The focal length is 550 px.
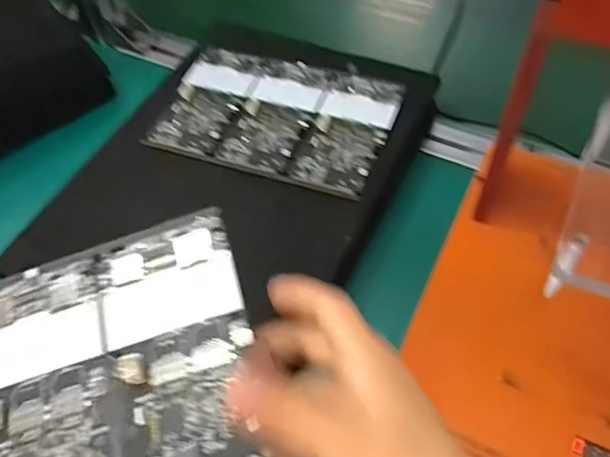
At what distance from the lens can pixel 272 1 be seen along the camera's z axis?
3.355ft

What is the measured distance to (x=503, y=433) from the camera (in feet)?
1.041

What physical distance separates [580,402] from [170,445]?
0.234m

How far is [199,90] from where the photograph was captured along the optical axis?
1.734 ft

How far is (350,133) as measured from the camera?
0.485 metres

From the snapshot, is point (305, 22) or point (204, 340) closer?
point (204, 340)

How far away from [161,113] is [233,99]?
0.068 m

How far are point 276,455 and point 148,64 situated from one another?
1.812 feet

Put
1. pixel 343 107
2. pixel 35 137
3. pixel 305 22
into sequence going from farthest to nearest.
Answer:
pixel 305 22 > pixel 35 137 > pixel 343 107

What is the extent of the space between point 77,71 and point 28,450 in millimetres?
450

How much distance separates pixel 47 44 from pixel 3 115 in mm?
89

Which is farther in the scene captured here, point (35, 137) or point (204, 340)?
point (35, 137)

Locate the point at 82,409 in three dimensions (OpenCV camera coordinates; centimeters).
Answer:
(-10.2, 8.3, 25.2)

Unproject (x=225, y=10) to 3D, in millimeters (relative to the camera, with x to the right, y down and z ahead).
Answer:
(-142, -388, 978)

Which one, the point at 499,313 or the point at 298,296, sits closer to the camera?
the point at 298,296

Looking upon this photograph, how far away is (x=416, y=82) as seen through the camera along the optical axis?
0.525m

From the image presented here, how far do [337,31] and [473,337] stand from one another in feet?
2.979

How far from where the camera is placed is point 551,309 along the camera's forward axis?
353 millimetres

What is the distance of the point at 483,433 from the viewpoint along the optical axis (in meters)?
0.318

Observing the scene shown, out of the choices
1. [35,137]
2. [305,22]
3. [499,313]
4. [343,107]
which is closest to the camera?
[499,313]

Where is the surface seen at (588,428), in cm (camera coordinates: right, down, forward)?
(16.1, 11.3, 31.7)

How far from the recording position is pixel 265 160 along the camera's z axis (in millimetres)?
479

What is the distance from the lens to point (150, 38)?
654mm
